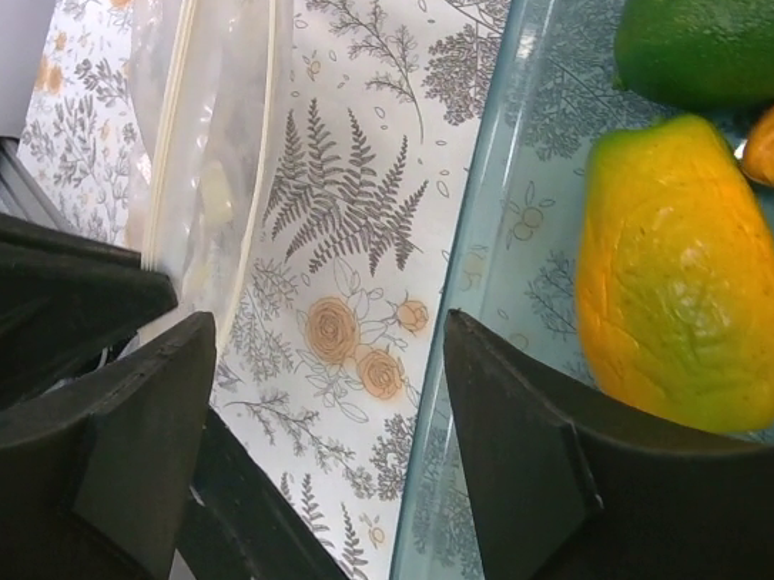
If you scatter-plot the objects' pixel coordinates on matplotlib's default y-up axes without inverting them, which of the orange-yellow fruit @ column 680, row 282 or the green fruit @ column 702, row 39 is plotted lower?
the green fruit
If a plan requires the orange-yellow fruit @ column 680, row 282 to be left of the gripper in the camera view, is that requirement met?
no
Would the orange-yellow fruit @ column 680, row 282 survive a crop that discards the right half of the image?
no
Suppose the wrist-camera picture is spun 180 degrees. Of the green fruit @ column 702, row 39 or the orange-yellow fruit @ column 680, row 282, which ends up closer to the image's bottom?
the green fruit
